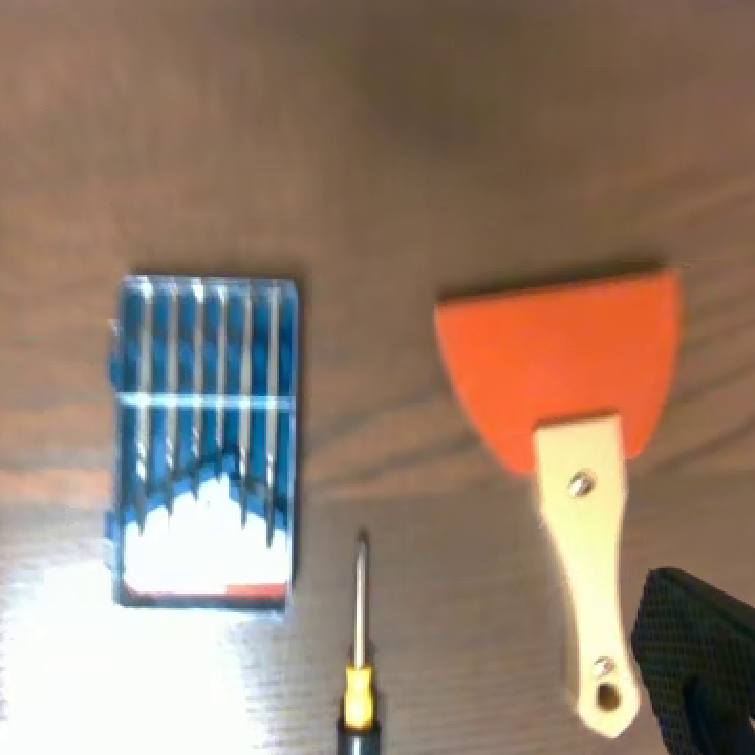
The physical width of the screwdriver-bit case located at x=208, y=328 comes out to three inches.
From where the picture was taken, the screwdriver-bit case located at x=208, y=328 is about eleven inches away.
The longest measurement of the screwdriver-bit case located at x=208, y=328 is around five inches.
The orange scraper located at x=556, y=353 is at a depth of eleven inches.
